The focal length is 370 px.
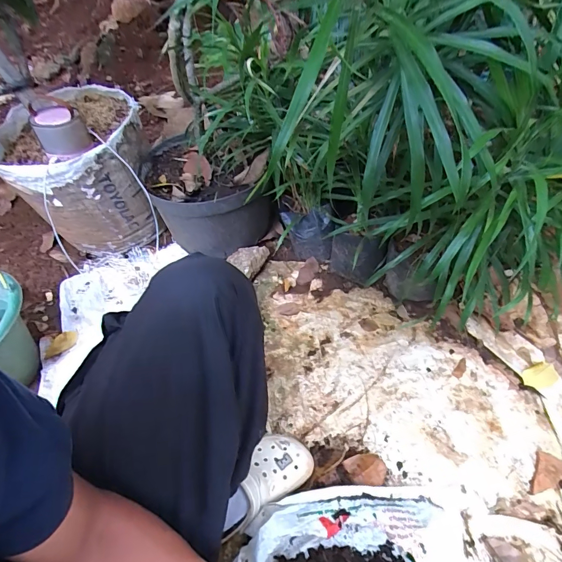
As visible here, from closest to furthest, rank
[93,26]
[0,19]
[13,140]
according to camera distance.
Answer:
1. [0,19]
2. [13,140]
3. [93,26]

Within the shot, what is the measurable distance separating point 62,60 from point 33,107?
0.855 m

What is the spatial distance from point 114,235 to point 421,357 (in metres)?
0.782

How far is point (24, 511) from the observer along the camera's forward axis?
9.37 inches

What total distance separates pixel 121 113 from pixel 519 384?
100.2cm

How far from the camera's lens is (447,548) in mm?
546

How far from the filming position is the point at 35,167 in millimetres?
757

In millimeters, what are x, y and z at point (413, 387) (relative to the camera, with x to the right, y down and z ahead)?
(255, 206, 715)

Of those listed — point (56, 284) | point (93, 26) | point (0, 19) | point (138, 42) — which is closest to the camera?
point (0, 19)

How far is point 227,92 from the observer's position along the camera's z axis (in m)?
0.795

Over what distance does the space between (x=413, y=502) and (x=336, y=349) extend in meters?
0.298

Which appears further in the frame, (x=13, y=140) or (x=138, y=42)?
(x=138, y=42)

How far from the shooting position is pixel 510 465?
62.3 centimetres

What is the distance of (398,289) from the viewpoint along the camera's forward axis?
32.86 inches

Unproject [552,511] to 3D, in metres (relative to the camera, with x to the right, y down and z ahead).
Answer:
(0.424, 0.360, 0.578)

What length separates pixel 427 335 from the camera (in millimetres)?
780

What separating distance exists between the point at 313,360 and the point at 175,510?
1.437 ft

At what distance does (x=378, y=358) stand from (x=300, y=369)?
0.534 ft

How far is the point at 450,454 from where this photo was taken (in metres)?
0.637

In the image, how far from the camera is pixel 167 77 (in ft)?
3.832

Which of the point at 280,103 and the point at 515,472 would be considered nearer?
the point at 515,472

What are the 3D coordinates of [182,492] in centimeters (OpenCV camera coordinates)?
(-10.0, 21.4, 37.5)

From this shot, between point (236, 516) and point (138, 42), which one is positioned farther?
point (138, 42)
